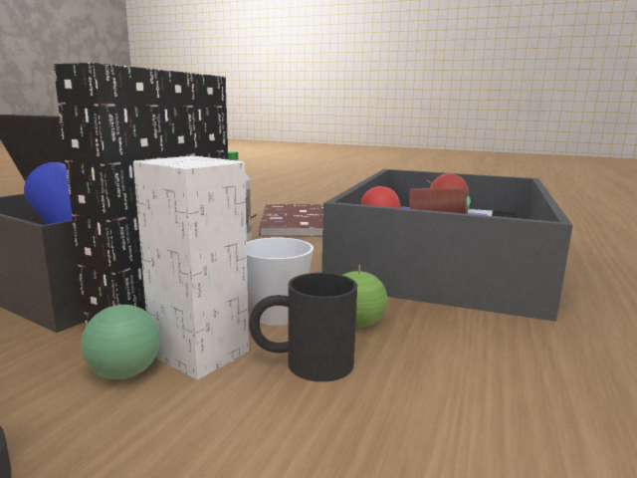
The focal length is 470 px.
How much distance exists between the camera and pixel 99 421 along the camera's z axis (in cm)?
37.3

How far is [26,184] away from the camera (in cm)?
56.3

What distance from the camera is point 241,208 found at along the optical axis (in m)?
0.437

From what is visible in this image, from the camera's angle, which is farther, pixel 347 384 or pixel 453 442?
pixel 347 384

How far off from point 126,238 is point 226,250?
0.109 meters

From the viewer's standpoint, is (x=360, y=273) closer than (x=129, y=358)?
No

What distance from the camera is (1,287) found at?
0.562 m

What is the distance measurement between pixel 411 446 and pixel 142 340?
0.790 ft

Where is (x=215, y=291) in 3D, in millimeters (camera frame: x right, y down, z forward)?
(-94, 48, 429)

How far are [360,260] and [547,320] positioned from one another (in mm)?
240

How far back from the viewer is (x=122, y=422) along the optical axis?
37.2 cm

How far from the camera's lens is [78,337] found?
1.660 ft

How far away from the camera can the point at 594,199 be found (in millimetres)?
1362

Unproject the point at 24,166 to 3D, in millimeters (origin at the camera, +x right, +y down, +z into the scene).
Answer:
(-731, -179, 1166)

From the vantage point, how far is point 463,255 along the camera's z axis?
584 mm

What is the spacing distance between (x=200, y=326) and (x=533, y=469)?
28.6cm

